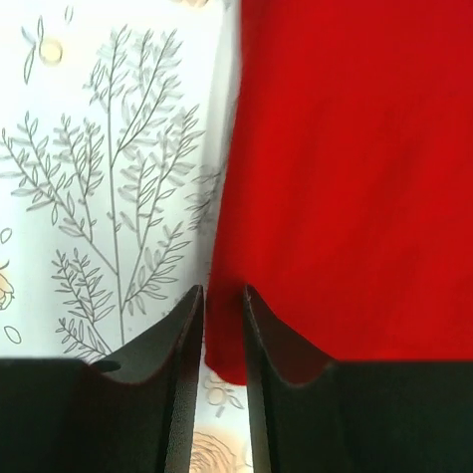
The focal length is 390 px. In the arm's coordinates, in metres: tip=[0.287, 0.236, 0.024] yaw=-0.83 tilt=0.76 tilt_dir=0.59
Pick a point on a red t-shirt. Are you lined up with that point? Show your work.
Red t-shirt: at (380, 219)
Going straight down, the gripper lands at: (220, 291)
Offset right in the image: about 0.063 m
Offset up in the image: about 0.028 m
Image right, in the arm's axes = (cos(yaw), sin(yaw)) = (cos(-0.83), sin(-0.83)) = (0.675, -0.738)
Image up, in the arm's axes = (-sin(yaw), cos(yaw)) = (0.738, 0.675)
Move = offset right * image right + offset up * image up = 0.063 * (0.675, -0.738) + 0.028 * (0.738, 0.675) = (0.063, -0.028) m
Target = tip + move = (0.287, 0.236) + (0.063, -0.028) = (0.350, 0.208) m
Distance to move = sqrt(0.063^2 + (-0.028)^2) = 0.069 m
Lined up (within 0.02 m)? 0.069 >= 0.02, so no
